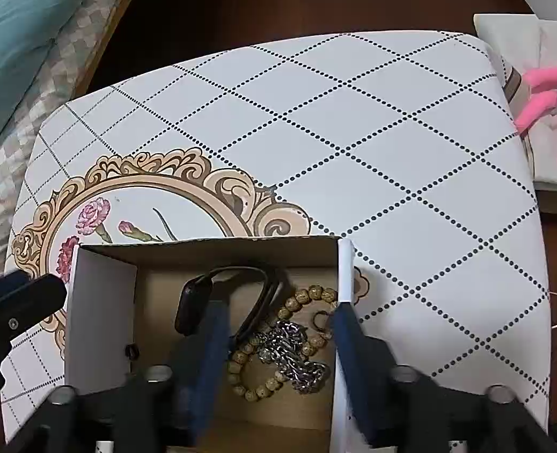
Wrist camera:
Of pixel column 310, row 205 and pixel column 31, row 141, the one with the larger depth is pixel column 31, row 141.
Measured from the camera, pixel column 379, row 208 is 0.226m away.
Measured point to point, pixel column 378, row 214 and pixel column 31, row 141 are 0.502m apart.
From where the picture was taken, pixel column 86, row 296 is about 0.201m away.
